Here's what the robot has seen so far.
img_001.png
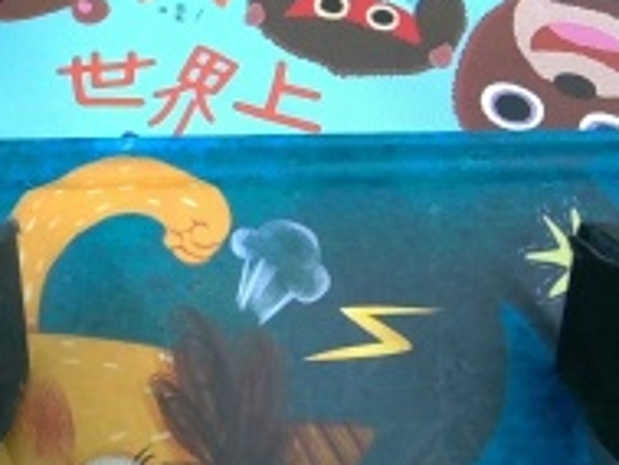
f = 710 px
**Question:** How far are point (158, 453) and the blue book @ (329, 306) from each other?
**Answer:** Roughly 1.3 in in a straight line.

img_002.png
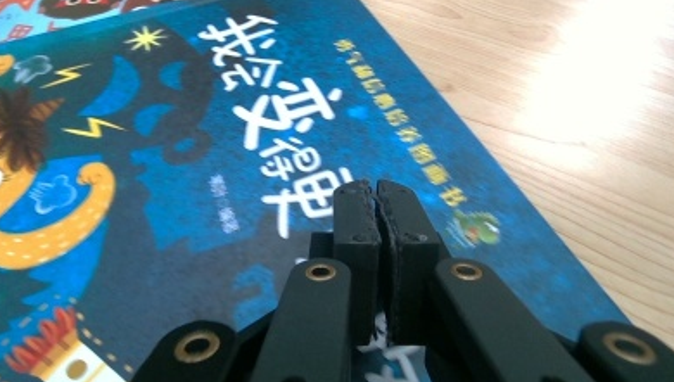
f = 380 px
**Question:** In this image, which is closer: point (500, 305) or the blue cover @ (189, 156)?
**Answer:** Going with point (500, 305).

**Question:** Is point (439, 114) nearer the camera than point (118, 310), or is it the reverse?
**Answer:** That's point (118, 310).

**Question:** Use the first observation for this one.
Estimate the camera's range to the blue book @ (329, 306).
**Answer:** Somewhere near 4.3 in.

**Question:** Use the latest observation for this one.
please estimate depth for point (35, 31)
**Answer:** Somewhere near 7.4 in.

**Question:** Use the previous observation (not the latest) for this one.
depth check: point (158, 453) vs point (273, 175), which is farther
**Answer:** Point (273, 175), it's more distant.

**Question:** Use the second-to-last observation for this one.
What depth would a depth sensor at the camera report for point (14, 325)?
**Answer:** Somewhere near 3.3 in.

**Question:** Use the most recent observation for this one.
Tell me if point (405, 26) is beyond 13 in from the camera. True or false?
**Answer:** false

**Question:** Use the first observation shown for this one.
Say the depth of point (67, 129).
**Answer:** Maybe 5.1 in.

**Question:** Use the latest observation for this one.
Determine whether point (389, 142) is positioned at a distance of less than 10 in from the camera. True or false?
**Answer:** true

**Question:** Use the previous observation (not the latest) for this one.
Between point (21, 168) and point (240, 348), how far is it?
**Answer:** They're about 1.9 in apart.

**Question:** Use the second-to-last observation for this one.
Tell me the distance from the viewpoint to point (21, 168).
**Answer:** Looks like 4.5 in.

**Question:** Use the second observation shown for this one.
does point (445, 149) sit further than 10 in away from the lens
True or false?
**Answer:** false

